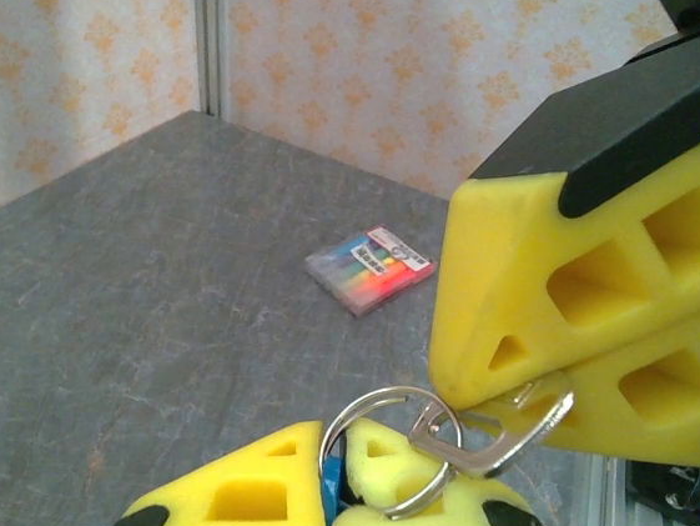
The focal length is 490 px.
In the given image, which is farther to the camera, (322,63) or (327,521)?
(322,63)

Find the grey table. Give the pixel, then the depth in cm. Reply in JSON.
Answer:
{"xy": [127, 314], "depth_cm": 49.5}

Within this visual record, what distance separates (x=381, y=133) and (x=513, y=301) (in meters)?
0.770

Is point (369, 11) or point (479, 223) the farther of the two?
point (369, 11)

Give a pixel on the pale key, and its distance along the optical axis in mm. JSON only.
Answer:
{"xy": [488, 454], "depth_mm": 66}

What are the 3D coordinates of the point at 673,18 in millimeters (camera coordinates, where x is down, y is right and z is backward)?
(-51, 67, -104)

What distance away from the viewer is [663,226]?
0.218ft

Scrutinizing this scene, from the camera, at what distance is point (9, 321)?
1.523 ft

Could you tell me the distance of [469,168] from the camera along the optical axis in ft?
2.543

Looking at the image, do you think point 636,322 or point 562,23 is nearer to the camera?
point 636,322

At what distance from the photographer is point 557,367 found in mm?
69

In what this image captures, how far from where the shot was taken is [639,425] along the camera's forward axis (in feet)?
0.232

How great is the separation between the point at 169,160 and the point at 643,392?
74.4 cm

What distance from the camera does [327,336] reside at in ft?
1.686

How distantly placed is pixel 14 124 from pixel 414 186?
57.9cm

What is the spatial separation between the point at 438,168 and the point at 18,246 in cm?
59.5

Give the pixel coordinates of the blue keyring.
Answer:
(332, 485)

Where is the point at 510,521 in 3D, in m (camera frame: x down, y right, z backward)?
(0.031, 0.019, -0.059)

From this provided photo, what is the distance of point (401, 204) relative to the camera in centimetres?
72.8

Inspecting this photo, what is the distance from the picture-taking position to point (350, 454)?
0.076 metres

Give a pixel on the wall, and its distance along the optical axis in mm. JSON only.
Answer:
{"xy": [438, 50], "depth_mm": 698}
